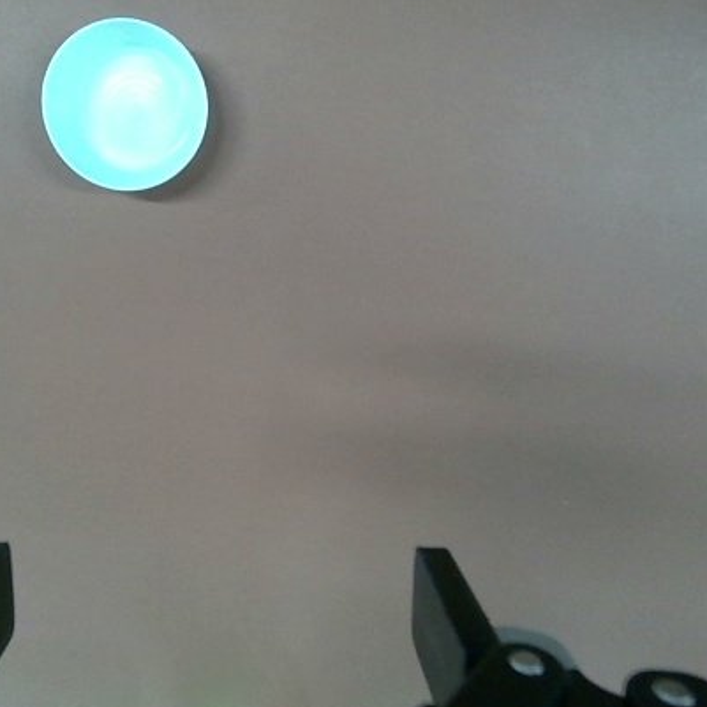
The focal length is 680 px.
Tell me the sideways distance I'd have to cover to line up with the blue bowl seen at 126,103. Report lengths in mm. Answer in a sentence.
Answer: For the fingers to line up with the blue bowl seen at 126,103, the hand should shift 93 mm to the left.
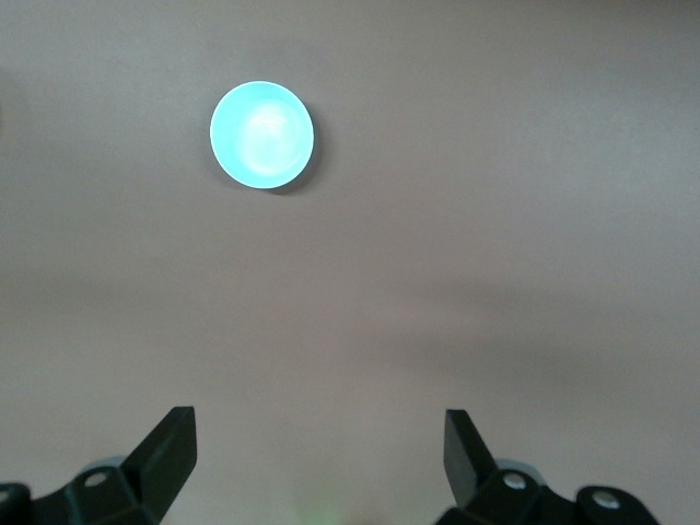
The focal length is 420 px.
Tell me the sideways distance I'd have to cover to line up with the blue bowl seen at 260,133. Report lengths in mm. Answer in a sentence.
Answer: For the fingers to line up with the blue bowl seen at 260,133, the hand should shift 100 mm to the left.
